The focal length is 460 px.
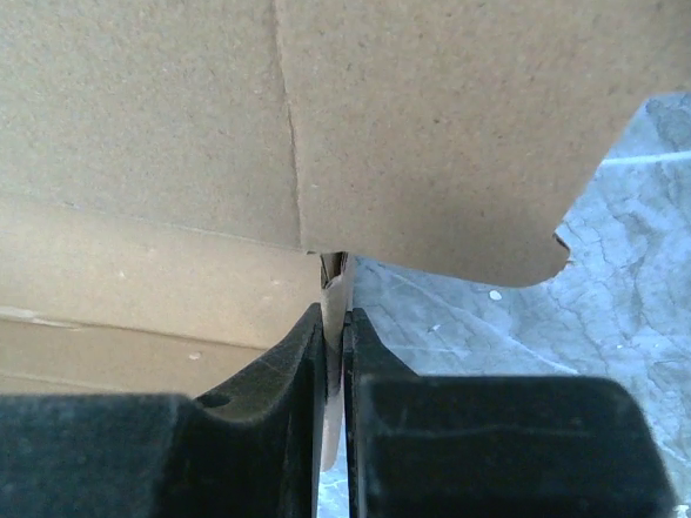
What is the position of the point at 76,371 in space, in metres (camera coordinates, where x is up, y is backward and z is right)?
(-0.042, -0.174, -0.101)

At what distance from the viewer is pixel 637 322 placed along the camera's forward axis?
0.162 metres

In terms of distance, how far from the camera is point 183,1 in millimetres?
65

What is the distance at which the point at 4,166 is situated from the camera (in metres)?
0.100

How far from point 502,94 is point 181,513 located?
62 mm

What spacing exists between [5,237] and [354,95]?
0.481 ft

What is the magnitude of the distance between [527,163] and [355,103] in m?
0.029

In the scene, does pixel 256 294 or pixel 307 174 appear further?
pixel 256 294

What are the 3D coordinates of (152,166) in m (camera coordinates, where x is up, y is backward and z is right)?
(0.018, -0.092, -0.038)

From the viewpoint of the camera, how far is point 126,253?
15.7 cm

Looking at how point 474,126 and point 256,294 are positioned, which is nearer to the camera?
point 474,126

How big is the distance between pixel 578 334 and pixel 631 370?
25mm

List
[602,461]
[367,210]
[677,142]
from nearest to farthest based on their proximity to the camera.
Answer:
1. [602,461]
2. [367,210]
3. [677,142]

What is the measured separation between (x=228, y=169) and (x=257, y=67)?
0.93 inches

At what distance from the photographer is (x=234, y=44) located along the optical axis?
68 mm

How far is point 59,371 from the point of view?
0.572ft

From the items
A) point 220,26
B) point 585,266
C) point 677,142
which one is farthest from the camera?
point 585,266

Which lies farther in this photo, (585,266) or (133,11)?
(585,266)

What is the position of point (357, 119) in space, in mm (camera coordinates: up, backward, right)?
(22, -72, 2)

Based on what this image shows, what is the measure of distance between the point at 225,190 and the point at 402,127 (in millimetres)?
40

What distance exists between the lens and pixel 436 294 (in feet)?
0.581

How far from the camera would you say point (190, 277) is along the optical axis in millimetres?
161

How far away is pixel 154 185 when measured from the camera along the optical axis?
0.096 meters
